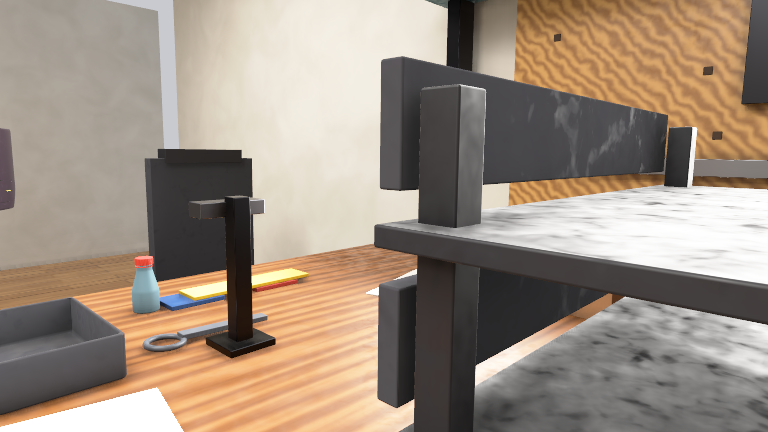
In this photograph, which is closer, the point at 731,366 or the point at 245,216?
the point at 731,366

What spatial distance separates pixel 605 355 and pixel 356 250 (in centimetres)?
151.4

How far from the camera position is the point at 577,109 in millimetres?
504

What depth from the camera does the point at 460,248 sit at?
267 millimetres

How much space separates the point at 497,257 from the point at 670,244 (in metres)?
0.089

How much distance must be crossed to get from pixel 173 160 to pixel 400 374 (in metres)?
2.025

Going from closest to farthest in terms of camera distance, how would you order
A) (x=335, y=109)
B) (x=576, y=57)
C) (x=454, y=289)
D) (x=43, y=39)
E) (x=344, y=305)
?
(x=454, y=289)
(x=344, y=305)
(x=576, y=57)
(x=335, y=109)
(x=43, y=39)

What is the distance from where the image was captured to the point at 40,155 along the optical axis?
5238mm

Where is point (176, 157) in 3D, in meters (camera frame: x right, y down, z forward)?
(-0.889, -0.251, 2.123)

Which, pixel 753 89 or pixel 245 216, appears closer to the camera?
pixel 245 216

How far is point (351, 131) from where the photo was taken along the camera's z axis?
2.612m

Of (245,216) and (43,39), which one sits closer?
(245,216)

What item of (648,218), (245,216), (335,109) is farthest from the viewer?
(335,109)

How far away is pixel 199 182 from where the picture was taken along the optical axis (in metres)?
2.218

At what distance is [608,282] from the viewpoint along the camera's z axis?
214mm

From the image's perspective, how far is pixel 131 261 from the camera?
5.568m

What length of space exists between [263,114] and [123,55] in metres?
3.611

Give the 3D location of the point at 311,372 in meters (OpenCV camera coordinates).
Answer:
(-0.129, 0.278, 0.879)

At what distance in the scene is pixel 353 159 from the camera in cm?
262.0

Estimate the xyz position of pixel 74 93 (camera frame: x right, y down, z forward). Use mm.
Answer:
(-3377, -1337, 5407)

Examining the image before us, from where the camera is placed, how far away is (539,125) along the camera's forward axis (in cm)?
44.8

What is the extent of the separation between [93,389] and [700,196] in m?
0.916

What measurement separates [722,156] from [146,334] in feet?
5.206
